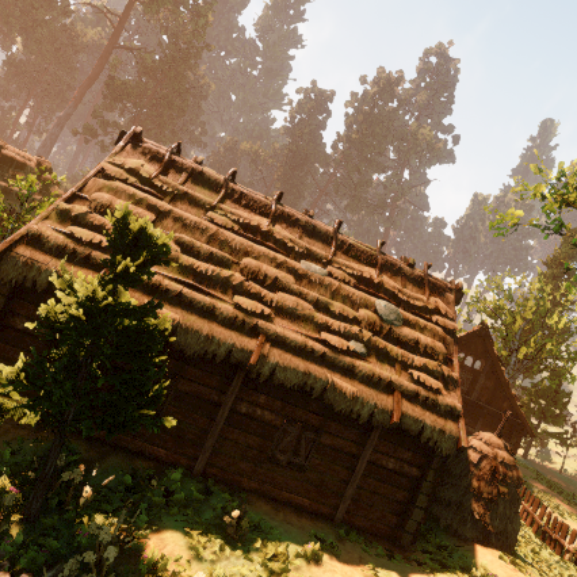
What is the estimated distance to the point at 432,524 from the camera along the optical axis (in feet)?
42.7

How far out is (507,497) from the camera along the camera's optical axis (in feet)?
40.8

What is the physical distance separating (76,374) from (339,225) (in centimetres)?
961

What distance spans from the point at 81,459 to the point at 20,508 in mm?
1683

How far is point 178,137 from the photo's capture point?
2568 inches

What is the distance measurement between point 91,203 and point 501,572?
14.6m

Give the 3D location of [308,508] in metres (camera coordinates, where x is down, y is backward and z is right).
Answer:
(5.94, -11.63, 0.58)

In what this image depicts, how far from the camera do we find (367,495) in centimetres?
1173

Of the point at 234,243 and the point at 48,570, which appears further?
the point at 234,243

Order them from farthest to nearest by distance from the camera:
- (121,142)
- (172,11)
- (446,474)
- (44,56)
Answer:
(44,56) > (172,11) > (121,142) > (446,474)

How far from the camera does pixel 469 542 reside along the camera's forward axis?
12.1m

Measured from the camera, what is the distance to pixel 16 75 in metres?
61.5

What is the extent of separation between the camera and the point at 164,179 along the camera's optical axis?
13.8 metres

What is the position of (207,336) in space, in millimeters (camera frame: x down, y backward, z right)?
(1187, -10897, -1912)

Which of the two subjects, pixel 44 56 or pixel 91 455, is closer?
pixel 91 455

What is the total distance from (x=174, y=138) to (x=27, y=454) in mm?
59495

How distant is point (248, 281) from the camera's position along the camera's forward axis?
12.6 metres

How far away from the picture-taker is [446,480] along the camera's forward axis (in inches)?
519

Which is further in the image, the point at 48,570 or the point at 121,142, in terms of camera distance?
the point at 121,142

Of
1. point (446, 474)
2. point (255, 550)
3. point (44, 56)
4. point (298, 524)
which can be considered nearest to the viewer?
point (255, 550)

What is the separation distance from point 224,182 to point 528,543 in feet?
55.3

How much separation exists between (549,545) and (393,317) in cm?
1194

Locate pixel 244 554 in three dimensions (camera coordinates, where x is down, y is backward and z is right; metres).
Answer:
(5.75, -9.44, -0.90)
